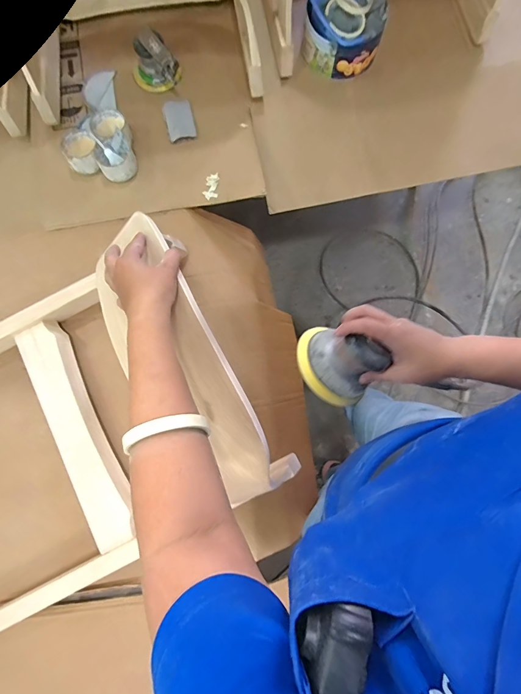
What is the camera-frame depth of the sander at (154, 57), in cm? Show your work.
Edges: (153, 29), (153, 93)
True size across the line of sight ≈ 15.0 cm
Apparent size = 93 - 29 = 64 px
Focal length ≈ 340 px
Depth = focal length · true size / apparent size = 340 · 15.0 / 64 = 79.7 cm
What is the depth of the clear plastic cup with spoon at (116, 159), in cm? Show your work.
Edges: (117, 126), (117, 184)
True size across the line of sight ≈ 13.0 cm
Apparent size = 184 - 126 = 58 px
Depth = focal length · true size / apparent size = 340 · 13.0 / 58 = 76.2 cm
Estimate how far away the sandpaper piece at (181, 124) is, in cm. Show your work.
Edges: (171, 100), (181, 141)
True size across the line of sight ≈ 10.1 cm
Apparent size = √((181 - 171)² + (141 - 100)²) = 42 px
Depth = focal length · true size / apparent size = 340 · 10.1 / 42 = 81.8 cm
